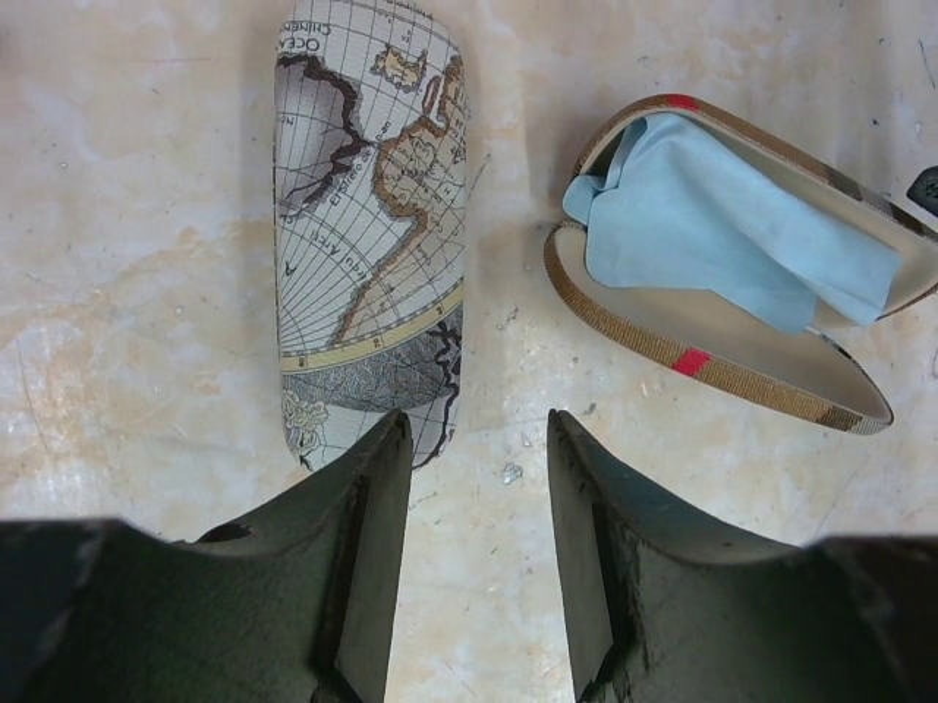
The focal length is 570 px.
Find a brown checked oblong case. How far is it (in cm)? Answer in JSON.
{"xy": [762, 353], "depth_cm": 22.2}
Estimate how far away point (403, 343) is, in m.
0.183
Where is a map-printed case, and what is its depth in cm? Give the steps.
Pixel: (368, 220)
Opposite edges: (274, 235), (465, 235)
Size in pixels = 465 − 274 = 191 px
Physical size ≈ 6.0 cm
Distance from the camera = focal length × physical size / size in pixels = 570 × 6.0 / 191 = 17.9 cm
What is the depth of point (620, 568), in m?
0.075
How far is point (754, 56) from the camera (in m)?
0.243
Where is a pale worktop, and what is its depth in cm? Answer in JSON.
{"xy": [148, 324], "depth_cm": 19.6}
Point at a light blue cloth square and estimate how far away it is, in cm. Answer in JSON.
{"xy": [718, 205], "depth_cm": 21.7}
